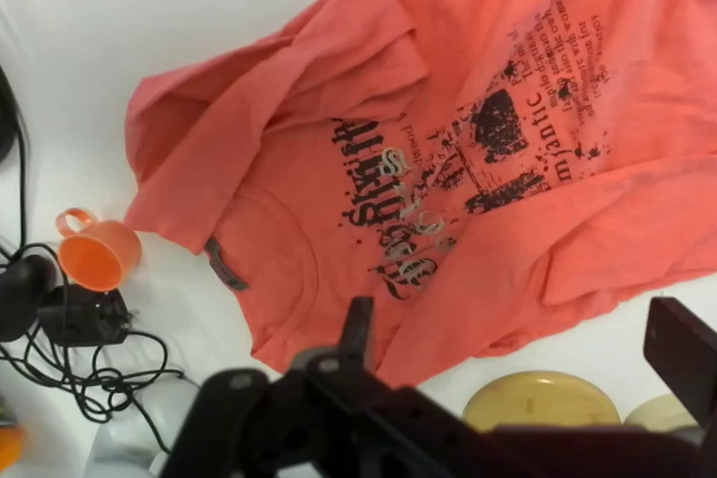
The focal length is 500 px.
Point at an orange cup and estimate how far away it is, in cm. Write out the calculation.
Pixel: (99, 249)
Edge pixels: (81, 286), (104, 221)
Size in pixels = sqrt((104 - 81)^2 + (286 - 221)^2) = 69 px
Physical size: about 6.0 cm
Depth = focal length * physical size / size in pixels = 500 * 6.0 / 69 = 43.5 cm
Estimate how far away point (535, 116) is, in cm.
37.4
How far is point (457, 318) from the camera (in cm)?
45.4
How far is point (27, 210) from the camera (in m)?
0.465
